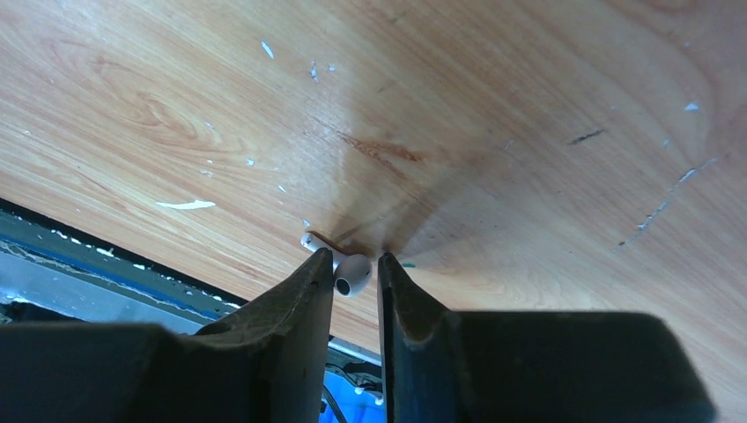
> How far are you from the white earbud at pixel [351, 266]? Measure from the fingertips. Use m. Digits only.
0.005
